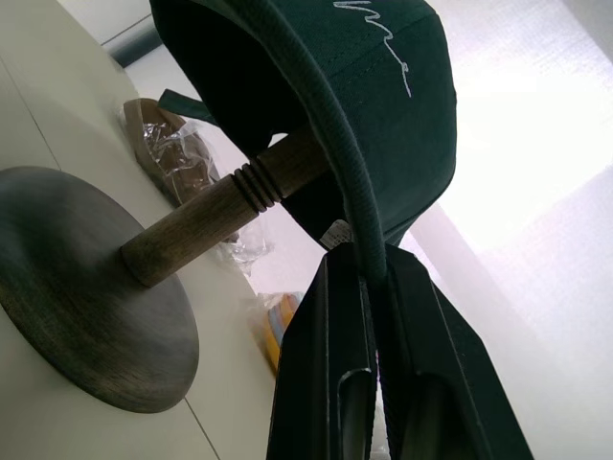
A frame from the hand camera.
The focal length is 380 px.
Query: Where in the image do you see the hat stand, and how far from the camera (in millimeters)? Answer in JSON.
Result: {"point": [206, 212], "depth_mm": 181}
